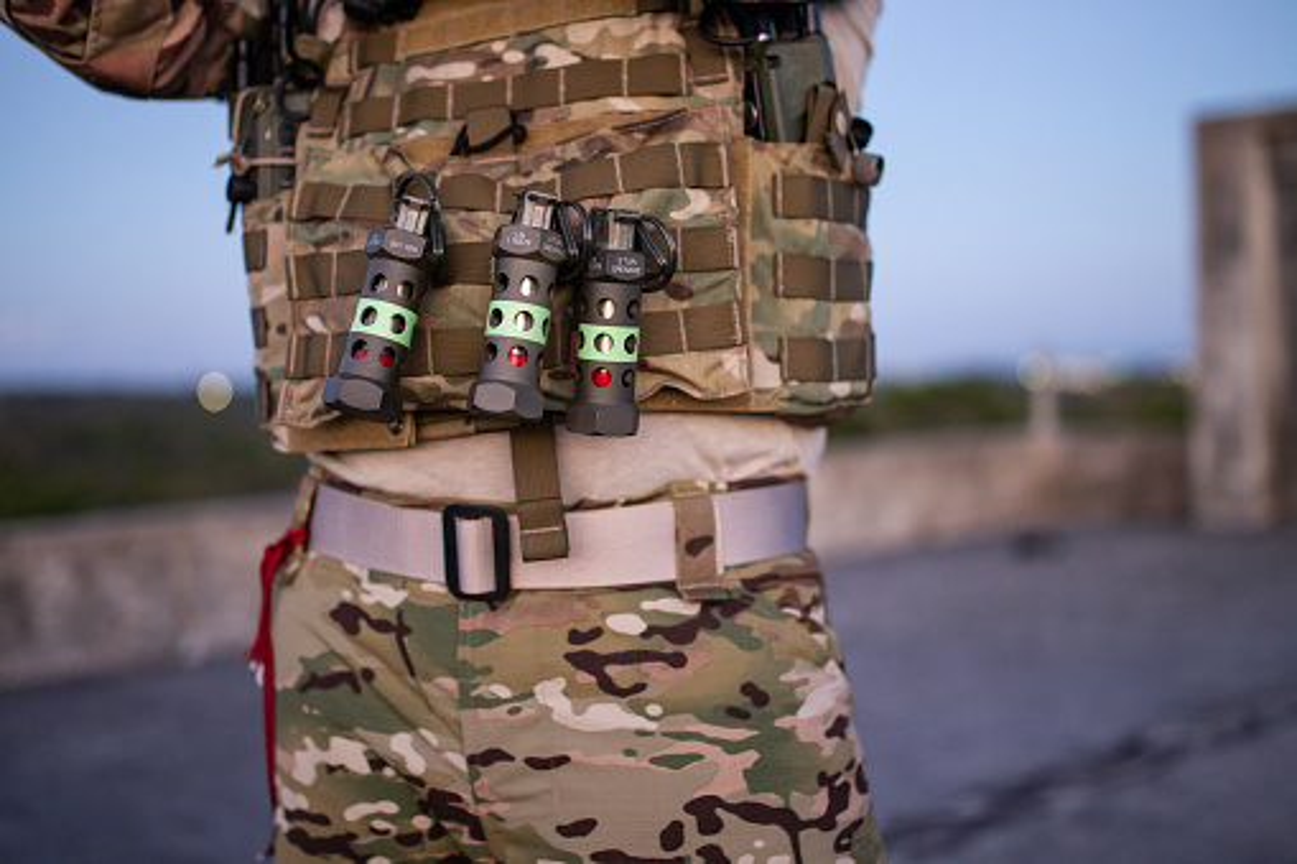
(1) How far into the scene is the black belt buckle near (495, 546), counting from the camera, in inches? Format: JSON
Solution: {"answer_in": 36.8}
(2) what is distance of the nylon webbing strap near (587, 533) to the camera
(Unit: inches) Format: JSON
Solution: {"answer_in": 37.1}
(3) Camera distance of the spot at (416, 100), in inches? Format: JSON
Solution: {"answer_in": 38.8}
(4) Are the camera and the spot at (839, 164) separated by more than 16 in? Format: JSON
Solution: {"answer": true}
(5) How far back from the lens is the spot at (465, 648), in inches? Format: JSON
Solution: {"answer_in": 36.9}
